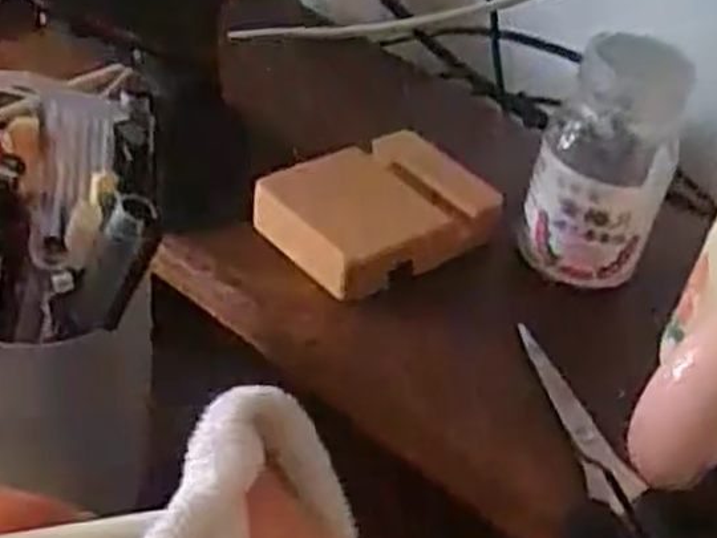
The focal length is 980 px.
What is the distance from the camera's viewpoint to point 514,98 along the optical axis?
0.500 m

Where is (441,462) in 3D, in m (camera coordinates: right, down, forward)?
(0.027, 0.062, 0.308)

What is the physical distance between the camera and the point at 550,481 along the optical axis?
0.983 ft

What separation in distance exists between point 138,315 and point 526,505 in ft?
0.553

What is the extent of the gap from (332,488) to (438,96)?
331 millimetres

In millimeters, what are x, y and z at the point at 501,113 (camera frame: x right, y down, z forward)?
(73, -78, 504)

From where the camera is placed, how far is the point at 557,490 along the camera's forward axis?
298mm

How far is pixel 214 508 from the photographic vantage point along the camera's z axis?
0.626 feet

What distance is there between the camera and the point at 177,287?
0.371 m

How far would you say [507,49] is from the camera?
485 millimetres

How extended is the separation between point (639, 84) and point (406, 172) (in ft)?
0.309

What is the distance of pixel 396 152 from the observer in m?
0.396

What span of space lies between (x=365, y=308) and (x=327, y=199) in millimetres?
45

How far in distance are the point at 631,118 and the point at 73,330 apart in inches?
7.81

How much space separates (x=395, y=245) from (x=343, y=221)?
0.021 meters

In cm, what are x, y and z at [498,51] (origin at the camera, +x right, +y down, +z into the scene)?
(6.9, -10.5, 48.8)

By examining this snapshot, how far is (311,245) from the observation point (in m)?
0.364

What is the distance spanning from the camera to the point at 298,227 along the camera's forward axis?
366 mm
